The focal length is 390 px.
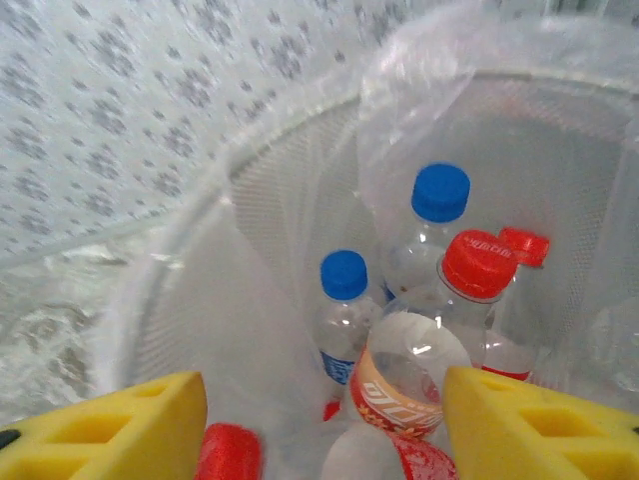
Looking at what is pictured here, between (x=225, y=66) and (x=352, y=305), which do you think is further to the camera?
(x=225, y=66)

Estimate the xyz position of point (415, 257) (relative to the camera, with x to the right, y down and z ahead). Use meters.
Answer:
(0.064, 0.011, 0.261)

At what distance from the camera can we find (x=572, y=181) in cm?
20.5

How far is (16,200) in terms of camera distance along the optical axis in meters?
0.562

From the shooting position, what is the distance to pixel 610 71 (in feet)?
0.548

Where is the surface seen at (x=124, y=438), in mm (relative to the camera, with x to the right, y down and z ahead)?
(-31, 32, 62)

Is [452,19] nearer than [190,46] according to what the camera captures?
Yes

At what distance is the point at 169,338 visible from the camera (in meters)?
0.174

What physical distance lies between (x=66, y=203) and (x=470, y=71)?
1.979 ft

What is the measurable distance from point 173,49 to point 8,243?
0.466 metres

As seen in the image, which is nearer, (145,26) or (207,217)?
(207,217)

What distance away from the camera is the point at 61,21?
0.380m

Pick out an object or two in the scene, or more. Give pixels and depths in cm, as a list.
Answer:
- bin [279,190]: 21.9 cm

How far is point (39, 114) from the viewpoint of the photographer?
0.458m

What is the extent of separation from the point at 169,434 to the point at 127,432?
0.011 m

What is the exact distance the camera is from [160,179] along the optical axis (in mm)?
568

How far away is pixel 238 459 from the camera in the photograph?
14.5cm

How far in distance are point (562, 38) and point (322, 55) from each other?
31.8 cm
